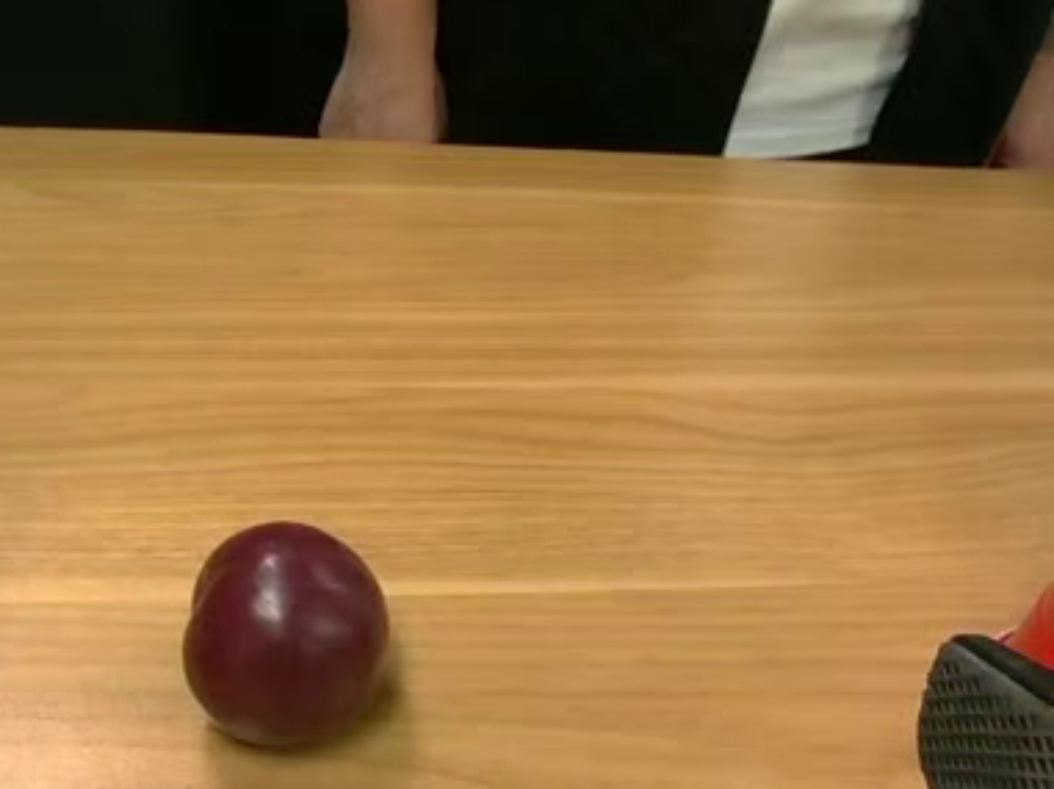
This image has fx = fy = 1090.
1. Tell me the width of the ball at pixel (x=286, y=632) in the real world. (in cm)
4.9 cm
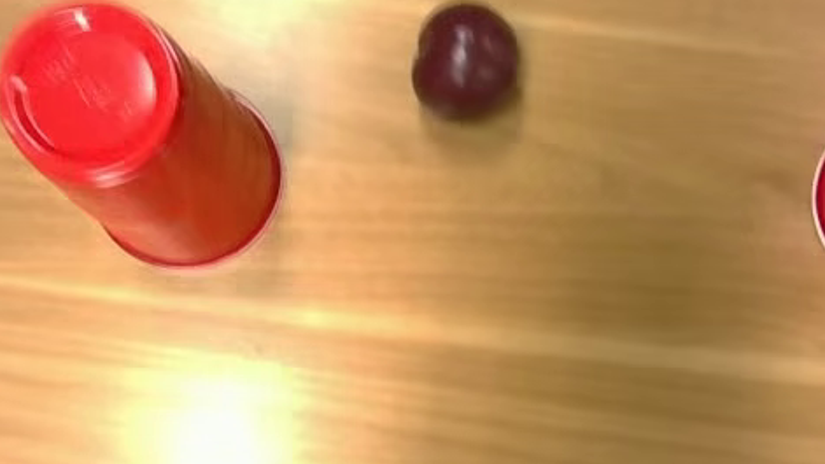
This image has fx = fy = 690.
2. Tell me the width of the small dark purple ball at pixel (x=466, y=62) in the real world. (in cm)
4.9 cm
